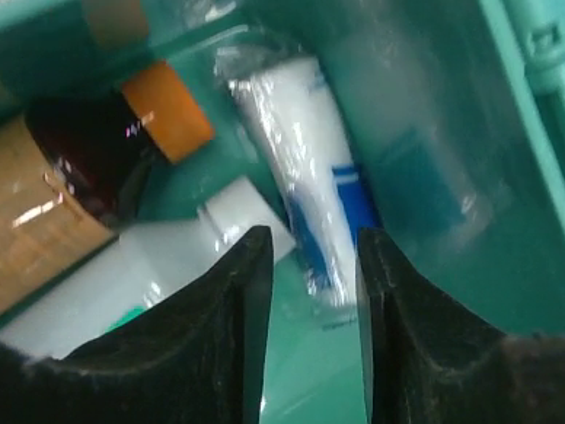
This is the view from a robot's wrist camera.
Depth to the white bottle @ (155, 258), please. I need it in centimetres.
Roughly 16.5 cm from the viewpoint.
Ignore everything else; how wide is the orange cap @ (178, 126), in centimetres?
It measures about 1.6 cm.
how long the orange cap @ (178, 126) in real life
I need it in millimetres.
27 mm end to end.
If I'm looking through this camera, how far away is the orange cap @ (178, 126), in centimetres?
Looks like 16.6 cm.
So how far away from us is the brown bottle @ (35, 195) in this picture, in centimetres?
I'd estimate 14.9 cm.
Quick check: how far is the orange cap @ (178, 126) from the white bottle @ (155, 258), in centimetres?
3.9 cm or so.
